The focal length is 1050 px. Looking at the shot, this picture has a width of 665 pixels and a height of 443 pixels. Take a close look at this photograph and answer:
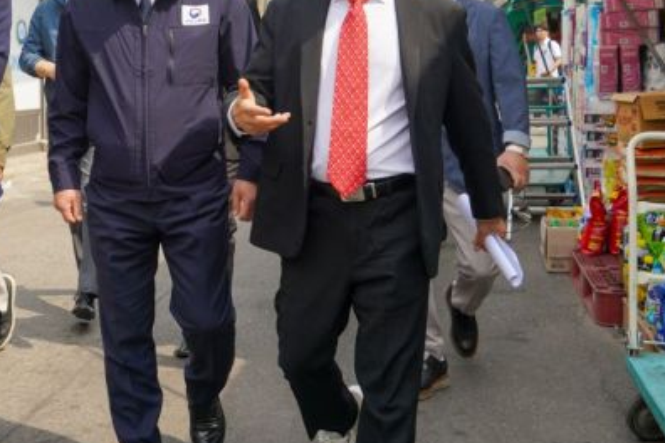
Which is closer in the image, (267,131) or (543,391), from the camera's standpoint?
(267,131)

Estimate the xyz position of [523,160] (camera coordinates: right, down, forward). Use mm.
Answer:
(824, -269, 4662)

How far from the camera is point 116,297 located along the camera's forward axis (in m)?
3.68

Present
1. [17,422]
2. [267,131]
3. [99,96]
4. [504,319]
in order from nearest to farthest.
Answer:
[267,131] < [99,96] < [17,422] < [504,319]

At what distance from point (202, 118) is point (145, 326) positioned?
77cm

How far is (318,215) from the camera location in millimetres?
3284

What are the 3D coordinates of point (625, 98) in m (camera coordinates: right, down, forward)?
(1.98, -0.84, 7.33)

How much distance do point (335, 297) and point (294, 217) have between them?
0.28 m

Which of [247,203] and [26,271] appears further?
[26,271]

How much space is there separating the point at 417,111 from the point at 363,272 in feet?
1.69

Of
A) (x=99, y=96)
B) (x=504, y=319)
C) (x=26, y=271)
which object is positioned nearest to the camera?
(x=99, y=96)

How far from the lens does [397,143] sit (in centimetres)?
321

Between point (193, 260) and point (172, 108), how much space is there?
0.55 meters

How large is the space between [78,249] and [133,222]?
2668mm

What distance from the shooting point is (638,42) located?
8592mm

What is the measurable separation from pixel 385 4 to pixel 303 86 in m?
0.36

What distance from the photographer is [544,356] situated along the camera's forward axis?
5.81 metres

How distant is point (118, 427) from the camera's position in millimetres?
3701

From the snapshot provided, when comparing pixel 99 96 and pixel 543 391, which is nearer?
pixel 99 96

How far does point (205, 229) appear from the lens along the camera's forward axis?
3711mm

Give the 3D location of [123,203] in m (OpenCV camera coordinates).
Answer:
(-0.74, -0.06, 3.66)

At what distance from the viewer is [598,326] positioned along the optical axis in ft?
21.2

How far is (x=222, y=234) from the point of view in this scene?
3770mm
